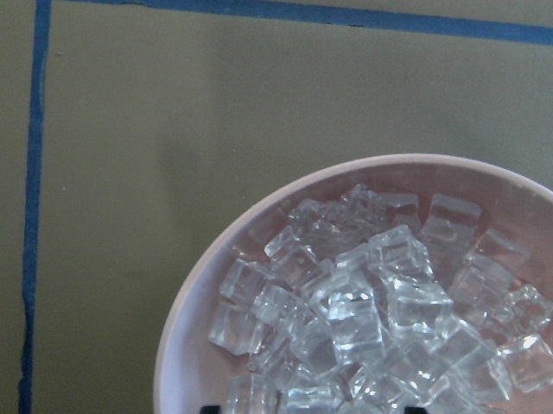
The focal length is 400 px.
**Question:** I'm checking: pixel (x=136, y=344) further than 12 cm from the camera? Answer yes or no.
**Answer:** Yes

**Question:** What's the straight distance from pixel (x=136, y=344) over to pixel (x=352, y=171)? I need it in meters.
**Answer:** 0.198 m

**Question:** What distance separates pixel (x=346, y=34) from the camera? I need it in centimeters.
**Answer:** 23.9 cm

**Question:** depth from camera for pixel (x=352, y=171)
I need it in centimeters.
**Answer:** 15.2 cm

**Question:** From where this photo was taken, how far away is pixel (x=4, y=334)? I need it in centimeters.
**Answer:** 27.0 cm

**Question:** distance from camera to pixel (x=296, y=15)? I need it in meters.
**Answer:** 0.239 m

